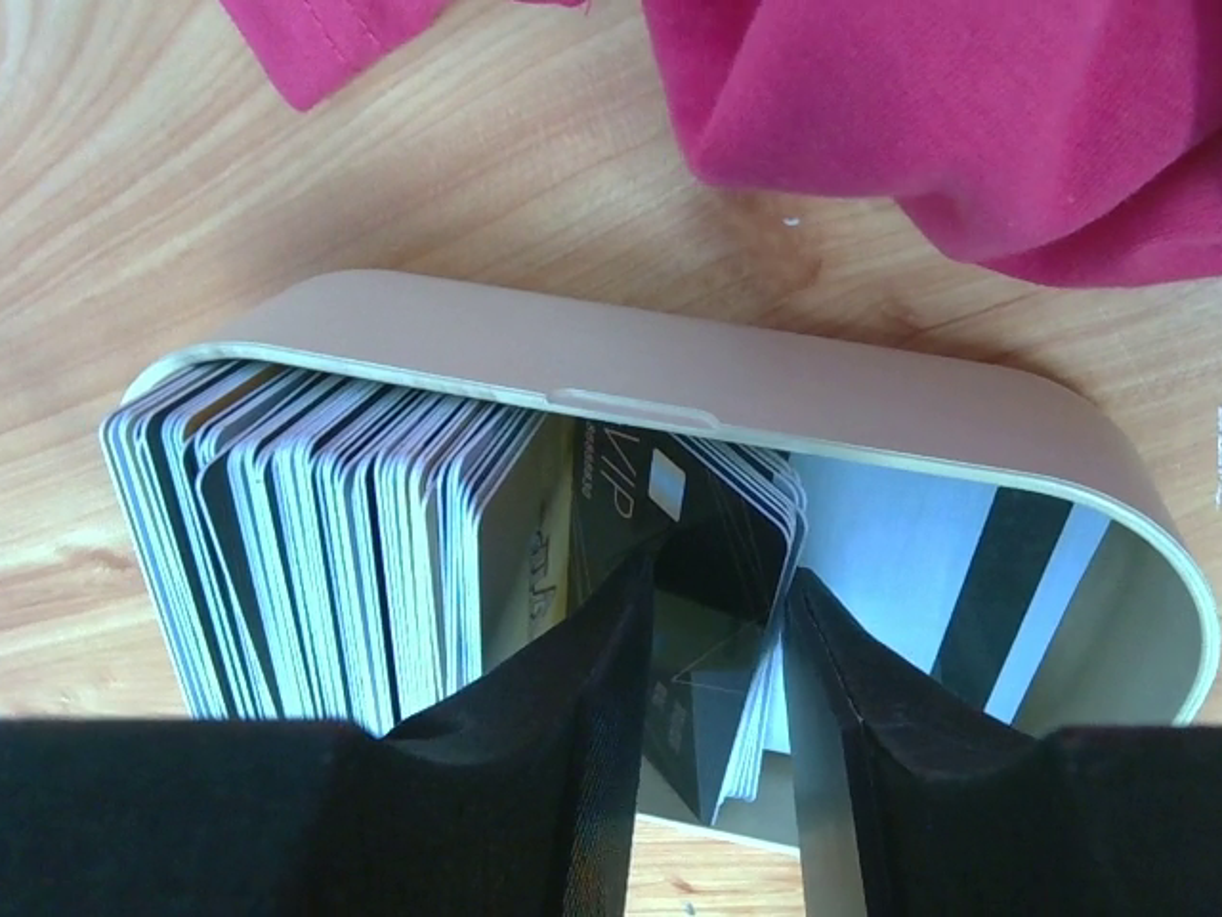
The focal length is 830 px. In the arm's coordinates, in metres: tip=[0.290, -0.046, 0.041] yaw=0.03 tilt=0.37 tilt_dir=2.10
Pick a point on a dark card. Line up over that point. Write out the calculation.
Dark card: at (713, 575)
Going straight down, the gripper lands at: (723, 569)
Error right in the picture ≈ -0.002 m
Error up in the picture ≈ -0.003 m
Picture right, in the arm's axes = (cos(yaw), sin(yaw)) = (cos(0.03), sin(0.03)) = (1.000, 0.030)
Picture up, in the arm's axes = (-sin(yaw), cos(yaw)) = (-0.030, 1.000)
Move = error right × picture right + error up × picture up = -0.002 × (1.000, 0.030) + (-0.003) × (-0.030, 1.000) = (-0.002, -0.003) m
New position = tip + move = (0.290, -0.046) + (-0.002, -0.003) = (0.288, -0.049) m
Length of the move = √((-0.002)² + (-0.003)²) = 0.004 m
Already lined up (within 0.02 m)? 0.004 < 0.02, so yes
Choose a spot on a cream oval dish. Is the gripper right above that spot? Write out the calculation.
Cream oval dish: at (667, 373)
Going straight down, the gripper lands at: (723, 569)
Error right in the picture ≈ -0.009 m
Error up in the picture ≈ 0.039 m
Picture right, in the arm's axes = (cos(yaw), sin(yaw)) = (cos(0.03), sin(0.03)) = (1.000, 0.030)
Picture up, in the arm's axes = (-sin(yaw), cos(yaw)) = (-0.030, 1.000)
Move = error right × picture right + error up × picture up = -0.009 × (1.000, 0.030) + 0.039 × (-0.030, 1.000) = (-0.010, 0.039) m
New position = tip + move = (0.290, -0.046) + (-0.010, 0.039) = (0.280, -0.007) m
Length of the move = √((-0.010)² + 0.039²) = 0.040 m
Lined up (within 0.02 m)? 0.040 ≥ 0.02, so no
